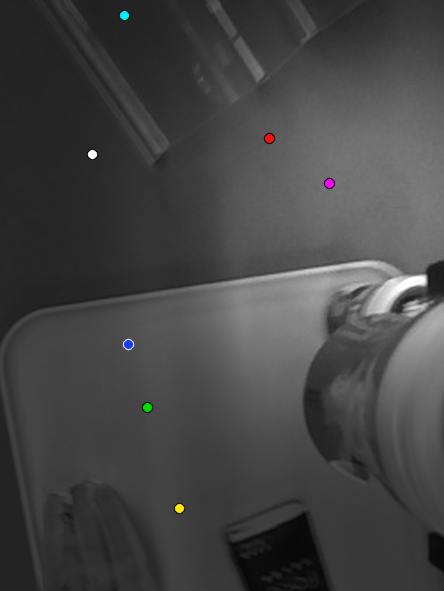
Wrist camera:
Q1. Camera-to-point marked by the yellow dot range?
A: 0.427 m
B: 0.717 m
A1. A: 0.427 m

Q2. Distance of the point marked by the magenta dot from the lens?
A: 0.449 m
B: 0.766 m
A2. A: 0.449 m

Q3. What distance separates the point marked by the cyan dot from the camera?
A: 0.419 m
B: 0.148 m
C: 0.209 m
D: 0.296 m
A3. A: 0.419 m

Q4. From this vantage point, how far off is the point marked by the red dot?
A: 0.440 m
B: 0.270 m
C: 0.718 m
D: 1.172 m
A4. A: 0.440 m

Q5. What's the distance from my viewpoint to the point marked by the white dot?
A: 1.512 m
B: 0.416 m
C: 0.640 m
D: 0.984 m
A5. B: 0.416 m

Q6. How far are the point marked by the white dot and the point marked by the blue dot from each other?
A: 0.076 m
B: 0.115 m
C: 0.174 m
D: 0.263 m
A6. B: 0.115 m

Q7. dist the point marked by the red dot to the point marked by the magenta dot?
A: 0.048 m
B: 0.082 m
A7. A: 0.048 m

